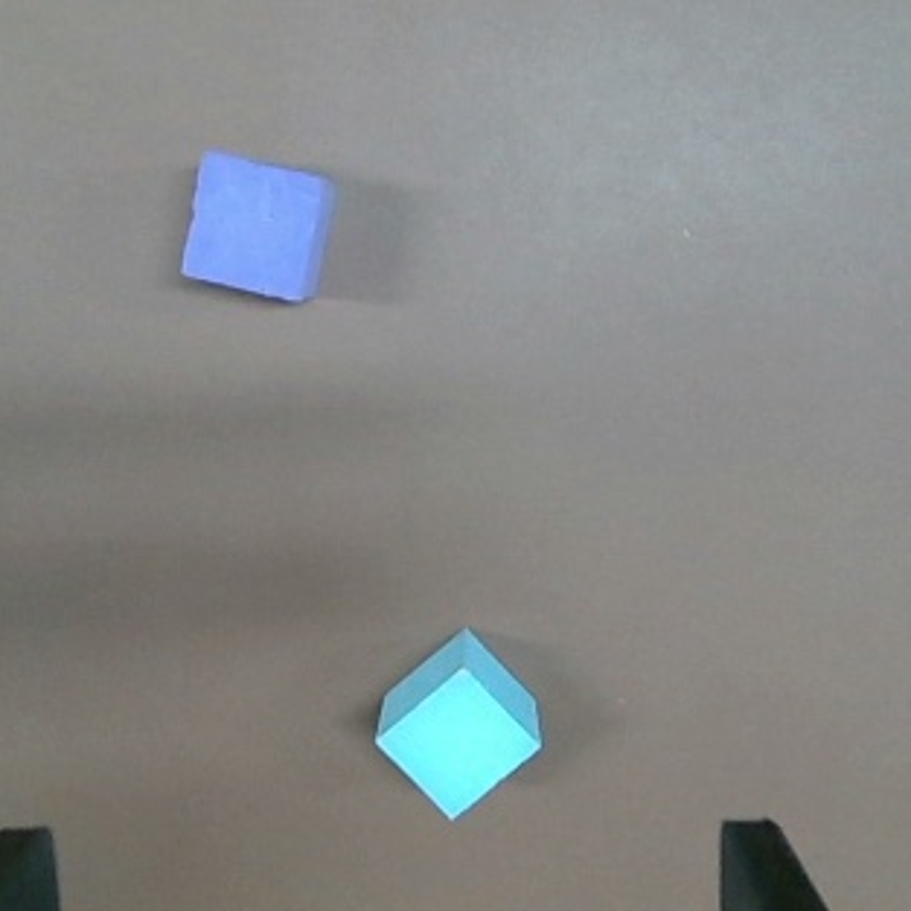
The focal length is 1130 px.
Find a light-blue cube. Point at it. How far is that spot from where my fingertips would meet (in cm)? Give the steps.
Where the fingertips would meet: pixel (392, 833), depth ≈ 16.4 cm
Light-blue cube: pixel (455, 732), depth ≈ 57.0 cm
Forward = object depth - fingertip depth = 57.0 - 16.4 = 40.6 cm
Right of the fingertips ≈ 0.5 cm
Down from the fingertips ≈ 9.6 cm
Distance = √(forward² + right² + down²) = √(40.6² + 0.5² + 9.6²) = 41.7 cm
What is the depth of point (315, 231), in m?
0.534
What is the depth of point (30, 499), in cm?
61.0
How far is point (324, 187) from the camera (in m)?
0.538
